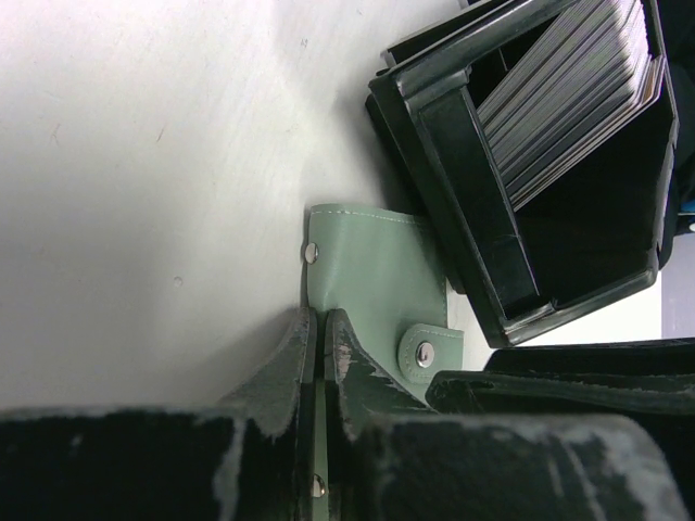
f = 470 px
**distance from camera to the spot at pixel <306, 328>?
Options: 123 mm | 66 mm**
123 mm

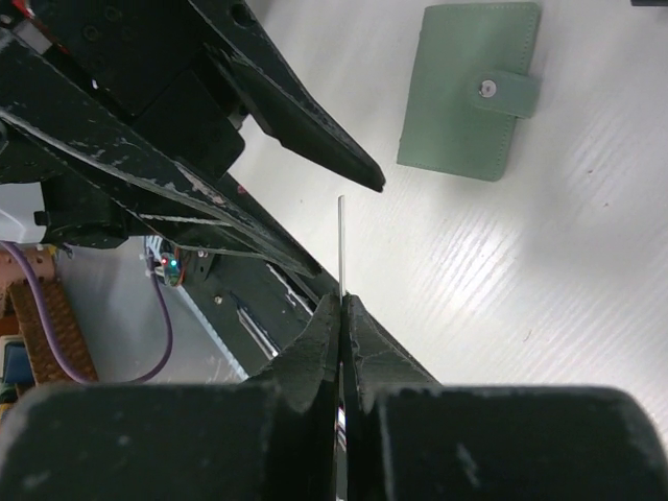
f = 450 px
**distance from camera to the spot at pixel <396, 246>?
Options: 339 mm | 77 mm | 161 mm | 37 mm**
339 mm

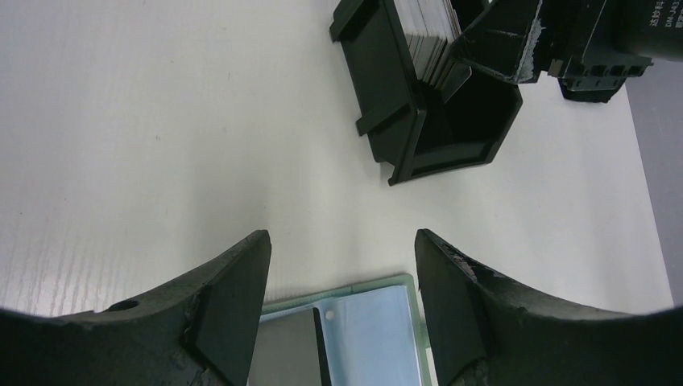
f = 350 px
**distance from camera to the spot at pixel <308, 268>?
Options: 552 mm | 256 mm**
256 mm

